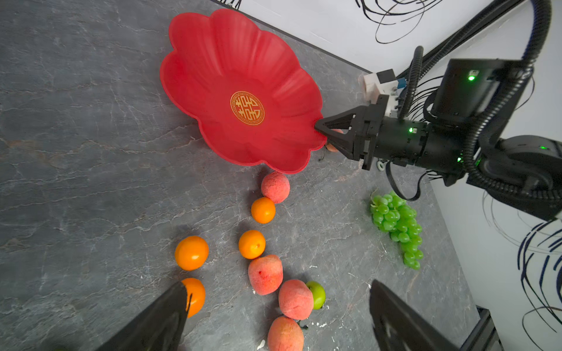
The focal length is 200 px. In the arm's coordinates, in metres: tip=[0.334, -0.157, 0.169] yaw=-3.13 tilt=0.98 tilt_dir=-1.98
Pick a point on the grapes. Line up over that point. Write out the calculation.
Grapes: pixel (395, 225)
Spot straight below the gripper: (204, 275)
Error right in the image: about 0.360 m
Error up in the image: about 0.080 m
Image right, in the arm's axes = (cos(yaw), sin(yaw)) = (cos(-3.13), sin(-3.13)) = (-1.000, -0.012)
Image up, in the arm's axes = (-sin(yaw), cos(yaw)) = (0.012, -1.000)
Move = error right * image right + error up * image up = 0.360 * (-1.000, -0.012) + 0.080 * (0.012, -1.000) = (-0.359, -0.084) m
Target = tip + move = (0.334, -0.157) + (-0.359, -0.084) = (-0.025, -0.241) m
Length of the move = sqrt((-0.359)^2 + (-0.084)^2) = 0.369 m
Lined up before the move (within 0.02 m)? 0.369 >= 0.02, so no
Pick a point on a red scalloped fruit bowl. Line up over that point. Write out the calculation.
Red scalloped fruit bowl: pixel (213, 69)
Spot straight below the gripper: (204, 275)
Error right in the image: about -0.027 m (measured in the arm's xy plane; from this camera angle, the point appears right of the landing spot)
Error up in the image: about 0.269 m
Image right, in the arm's axes = (cos(yaw), sin(yaw)) = (cos(-3.13), sin(-3.13)) = (-1.000, -0.012)
Image up, in the arm's axes = (-sin(yaw), cos(yaw)) = (0.012, -1.000)
Move = error right * image right + error up * image up = -0.027 * (-1.000, -0.012) + 0.269 * (0.012, -1.000) = (0.030, -0.269) m
Target = tip + move = (0.334, -0.157) + (0.030, -0.269) = (0.364, -0.426) m
Length of the move = sqrt(0.030^2 + (-0.269)^2) = 0.271 m
Lined up before the move (within 0.02 m)? 0.271 >= 0.02, so no
